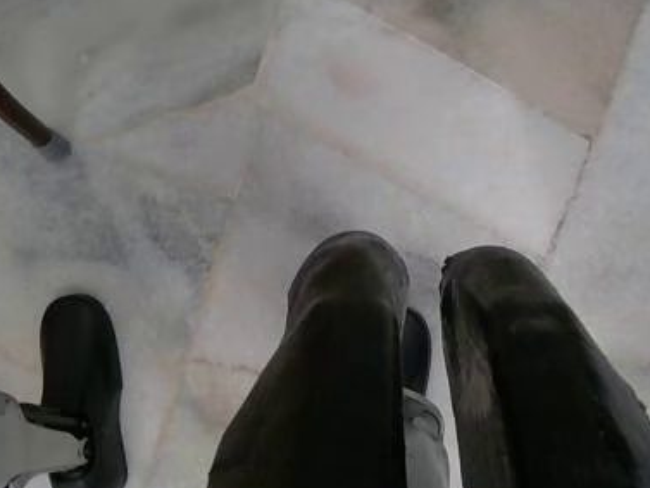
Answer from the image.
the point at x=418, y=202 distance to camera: 63.4 centimetres.
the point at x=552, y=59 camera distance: 61.5 centimetres.
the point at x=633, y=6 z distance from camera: 60.6 centimetres.
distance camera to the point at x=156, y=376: 67.1 centimetres.
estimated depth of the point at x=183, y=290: 66.7 centimetres.
